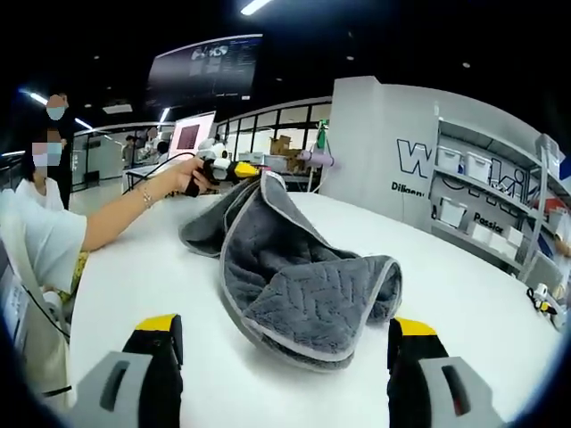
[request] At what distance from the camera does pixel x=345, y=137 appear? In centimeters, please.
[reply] The depth is 252.1 centimeters.
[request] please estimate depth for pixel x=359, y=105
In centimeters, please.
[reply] I'd estimate 224.1 centimeters.
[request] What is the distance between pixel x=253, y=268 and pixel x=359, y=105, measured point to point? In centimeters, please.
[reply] They're about 299.4 centimeters apart.
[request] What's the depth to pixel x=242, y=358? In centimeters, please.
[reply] Close to 15.3 centimeters.
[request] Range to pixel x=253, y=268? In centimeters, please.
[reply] Its depth is about 26.7 centimeters.
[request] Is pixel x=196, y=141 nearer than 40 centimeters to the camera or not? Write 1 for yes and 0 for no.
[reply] 0
